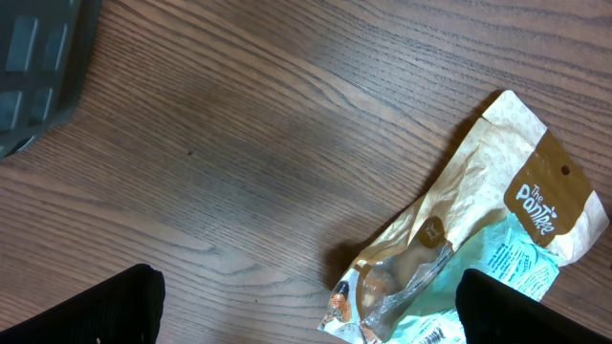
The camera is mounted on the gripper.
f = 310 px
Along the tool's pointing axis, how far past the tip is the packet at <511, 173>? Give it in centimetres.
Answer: Around 12.6 centimetres to go.
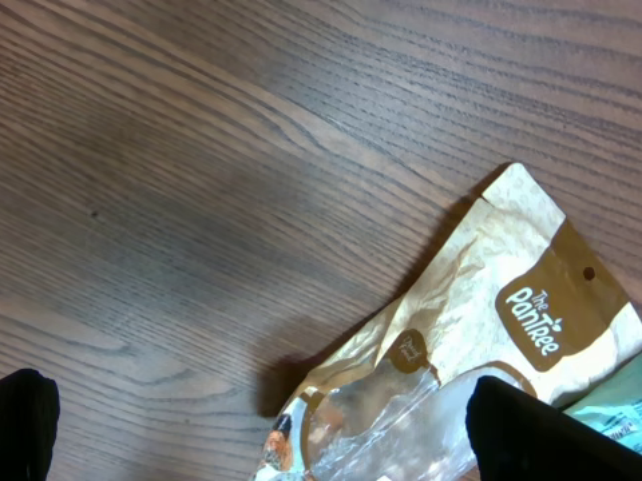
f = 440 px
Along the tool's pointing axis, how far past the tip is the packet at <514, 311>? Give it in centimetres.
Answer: Around 11.8 centimetres to go.
